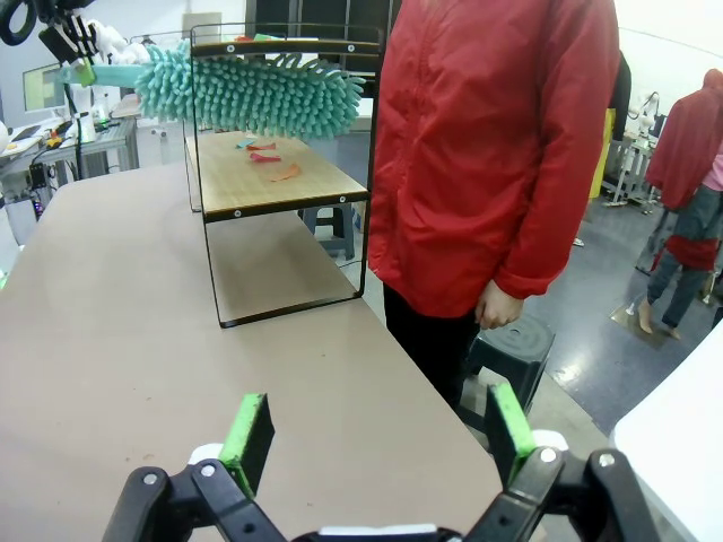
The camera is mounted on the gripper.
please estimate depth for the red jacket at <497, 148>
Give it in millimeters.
523

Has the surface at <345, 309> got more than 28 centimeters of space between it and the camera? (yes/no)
yes

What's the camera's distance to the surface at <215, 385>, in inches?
16.6

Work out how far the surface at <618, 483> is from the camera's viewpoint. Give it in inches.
3.0

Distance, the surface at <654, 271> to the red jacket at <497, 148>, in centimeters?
182.9

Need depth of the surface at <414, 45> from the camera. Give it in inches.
23.4

